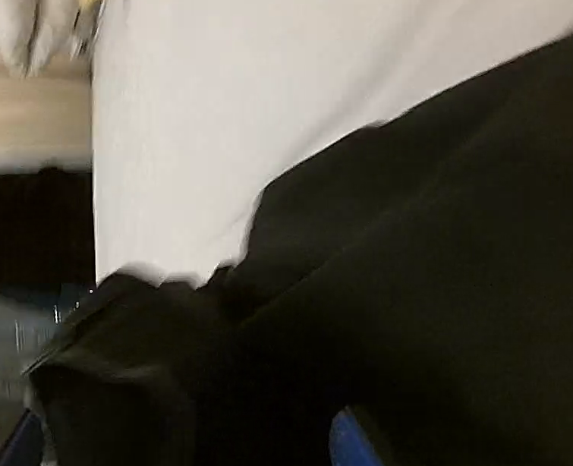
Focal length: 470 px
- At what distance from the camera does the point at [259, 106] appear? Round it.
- It's about 12 in away.
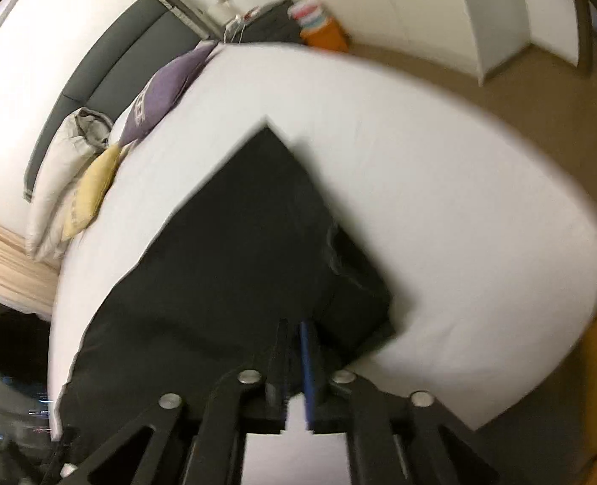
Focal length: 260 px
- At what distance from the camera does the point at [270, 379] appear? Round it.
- It's about 3 in away.
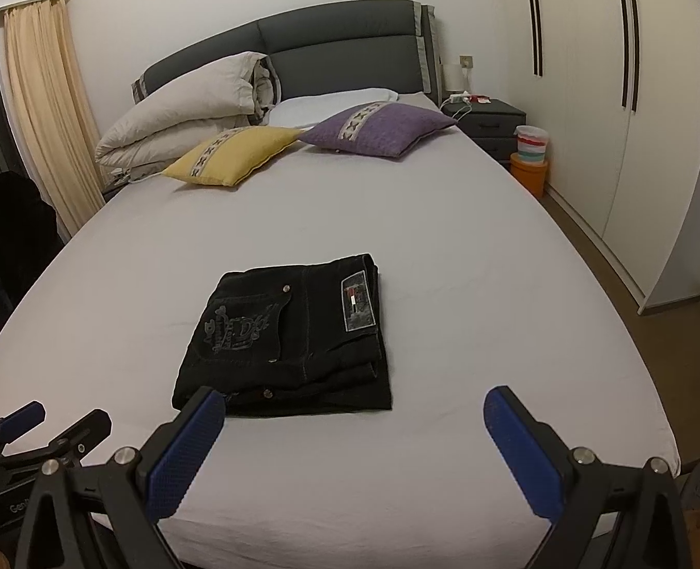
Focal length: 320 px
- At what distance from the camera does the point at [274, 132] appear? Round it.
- It's about 45 in away.
